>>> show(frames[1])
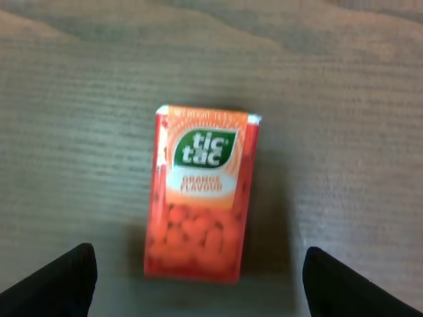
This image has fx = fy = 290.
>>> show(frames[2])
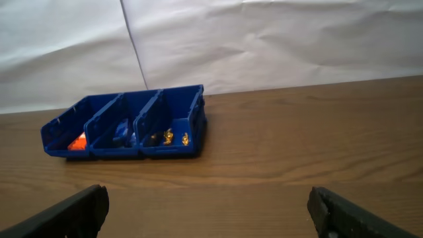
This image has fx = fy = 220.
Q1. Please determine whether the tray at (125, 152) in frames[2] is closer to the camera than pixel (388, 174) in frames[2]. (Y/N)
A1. N.

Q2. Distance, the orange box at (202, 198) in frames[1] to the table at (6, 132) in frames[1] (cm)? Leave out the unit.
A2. 8.7

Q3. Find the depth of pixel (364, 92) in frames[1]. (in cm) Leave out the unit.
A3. 12.0

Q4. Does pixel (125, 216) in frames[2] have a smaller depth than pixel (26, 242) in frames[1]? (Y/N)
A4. N.

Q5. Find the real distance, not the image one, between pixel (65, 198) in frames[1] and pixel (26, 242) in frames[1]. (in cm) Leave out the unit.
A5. 2.5

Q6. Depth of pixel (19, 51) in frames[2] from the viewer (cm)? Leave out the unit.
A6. 62.6

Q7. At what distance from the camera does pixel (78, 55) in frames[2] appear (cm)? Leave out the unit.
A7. 60.4

